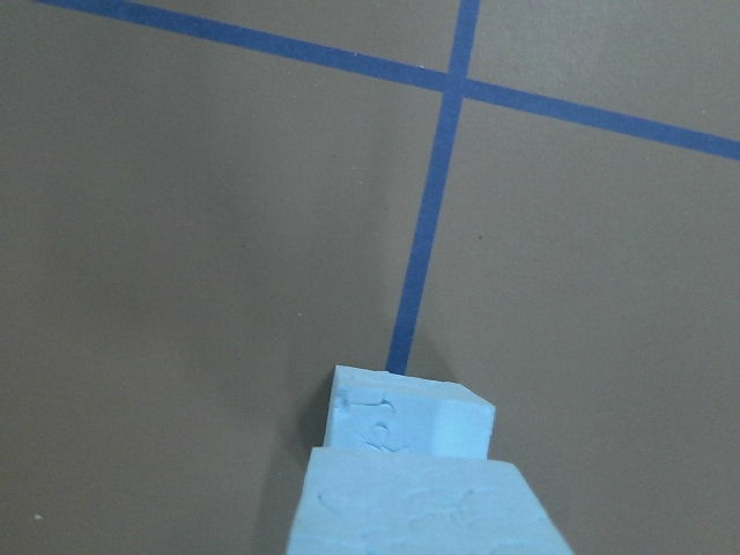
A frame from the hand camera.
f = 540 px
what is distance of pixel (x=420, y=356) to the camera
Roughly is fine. The depth is 10 in.
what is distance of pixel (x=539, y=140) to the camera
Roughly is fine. The depth is 10 in.
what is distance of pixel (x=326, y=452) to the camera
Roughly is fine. The depth is 6 in.
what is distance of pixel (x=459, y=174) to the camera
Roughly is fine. The depth is 10 in.
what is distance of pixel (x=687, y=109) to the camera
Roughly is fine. The depth is 11 in.
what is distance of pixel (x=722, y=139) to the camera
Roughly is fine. The depth is 11 in.
